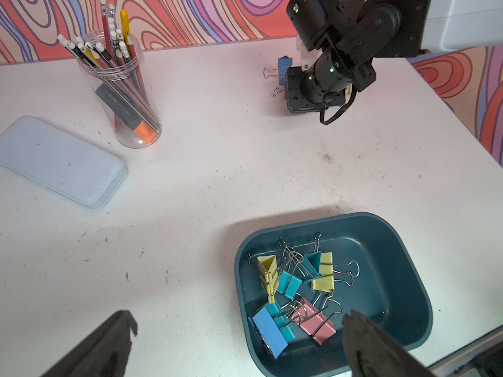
The pale flat lid measures 9.2 cm across.
Along its longest axis, the pale flat lid measures 20.5 cm.
Of the dark teal storage box and the pale flat lid, the one in front from the camera's view is the dark teal storage box.
